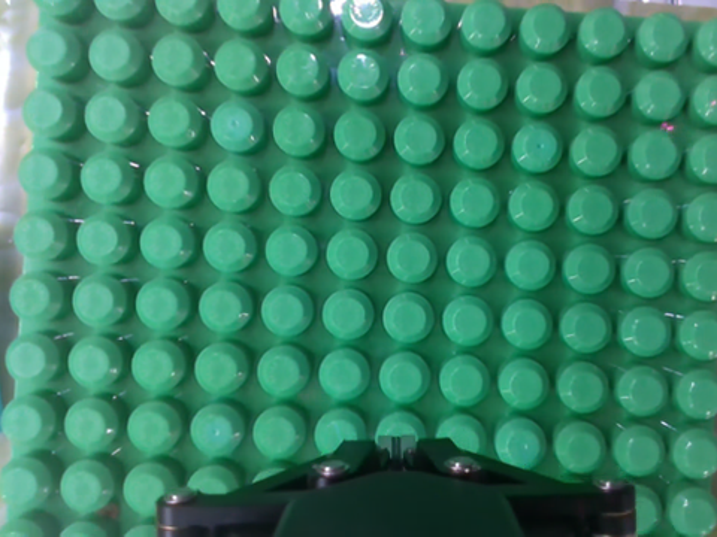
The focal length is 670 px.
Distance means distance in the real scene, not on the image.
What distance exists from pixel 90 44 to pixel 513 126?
22.6cm

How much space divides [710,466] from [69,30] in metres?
0.405

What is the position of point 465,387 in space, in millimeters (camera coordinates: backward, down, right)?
(-350, 62, 56)

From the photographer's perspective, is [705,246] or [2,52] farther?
[2,52]

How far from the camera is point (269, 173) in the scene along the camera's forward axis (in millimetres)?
365

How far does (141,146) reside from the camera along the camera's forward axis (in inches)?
14.50

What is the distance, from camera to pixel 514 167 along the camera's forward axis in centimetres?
36.0

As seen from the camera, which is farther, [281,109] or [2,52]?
[2,52]

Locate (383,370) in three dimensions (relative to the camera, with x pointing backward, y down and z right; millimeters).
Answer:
(-356, 54, 13)

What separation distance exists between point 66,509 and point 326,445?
14.0 centimetres

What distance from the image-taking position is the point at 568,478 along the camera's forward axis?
358 mm

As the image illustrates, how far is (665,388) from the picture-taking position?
35.0 cm

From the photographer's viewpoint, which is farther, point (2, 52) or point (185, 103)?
point (2, 52)

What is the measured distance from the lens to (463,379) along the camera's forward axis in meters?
0.350

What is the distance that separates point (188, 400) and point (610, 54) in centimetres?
29.1

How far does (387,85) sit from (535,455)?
21.1cm

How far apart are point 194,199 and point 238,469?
0.473ft

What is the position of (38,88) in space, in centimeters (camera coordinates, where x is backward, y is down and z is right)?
(-36.0, -9.2, -16.4)

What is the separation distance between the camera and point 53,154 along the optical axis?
0.359 metres

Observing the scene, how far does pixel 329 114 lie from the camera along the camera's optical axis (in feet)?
1.197

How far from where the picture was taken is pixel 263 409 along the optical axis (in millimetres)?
364
